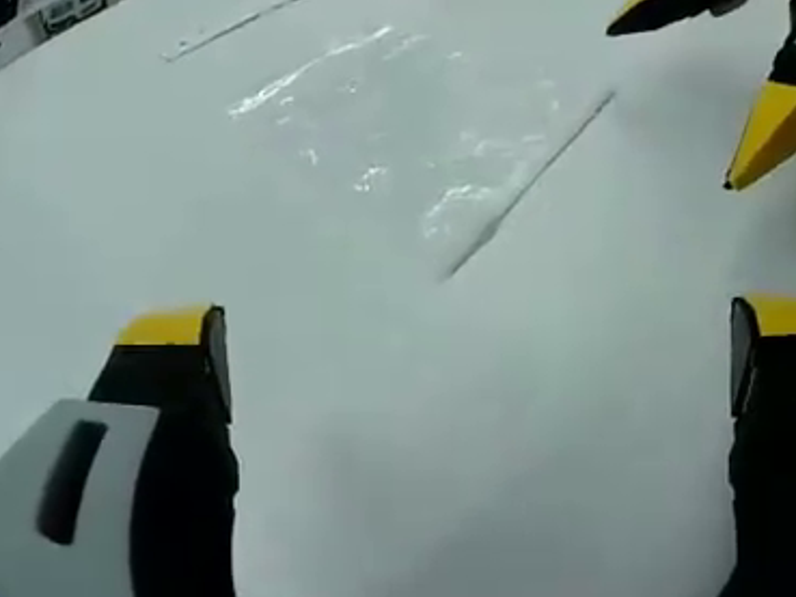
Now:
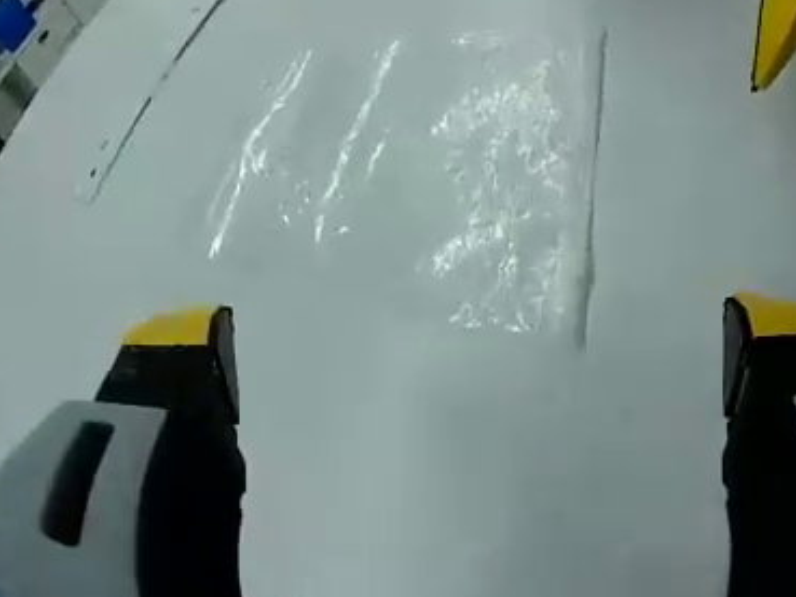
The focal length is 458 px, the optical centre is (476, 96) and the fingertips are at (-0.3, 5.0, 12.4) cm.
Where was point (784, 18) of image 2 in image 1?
[770, 122]
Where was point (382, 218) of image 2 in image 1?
[356, 161]
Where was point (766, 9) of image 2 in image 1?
[756, 112]
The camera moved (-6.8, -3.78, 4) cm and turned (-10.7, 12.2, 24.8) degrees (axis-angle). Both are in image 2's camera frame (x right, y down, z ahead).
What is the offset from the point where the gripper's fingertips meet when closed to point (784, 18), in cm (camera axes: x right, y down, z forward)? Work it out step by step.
In image 1: (770, 122)
Lens distortion: too large to triangulate
Estimated depth ≈ 16.5 cm
Right of the camera ≈ 13.5 cm
Down from the camera ≈ -3.4 cm
From the fingertips = (right, down, depth) − fingertips = (13.5, -3.4, 16.5) − (-0.3, 5.0, 12.4) = (13.8, -8.4, 4.1) cm
Between the fingers? no
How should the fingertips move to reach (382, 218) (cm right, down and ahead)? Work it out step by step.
In image 1: (356, 161)
Lens distortion: small
Corrected for the turn = (356, 161) rotated by (10.7, -12.2, -24.8) degrees = (274, 147)
Shift in x = 274 − 382 = -108 px
Pixels from centre = 274 − 476 = -202 px
Depth = (focal length × move right − pixels from centre × move ahead) / shift = (458 × (-6.8) − (-202) × 4) / (-108) = (-3114.4 − (-808)) / (-108) = -2306.4 / (-108) = 21.4 cm
Right of the camera ≈ -4.5 cm
Down from the camera ≈ 5.9 cm
From the fingertips = (right, down, depth) − fingertips = (-4.5, 5.9, 21.4) − (-0.3, 5.0, 12.4) = (-4.2, 0.9, 9.0) cm
Between the fingers? no
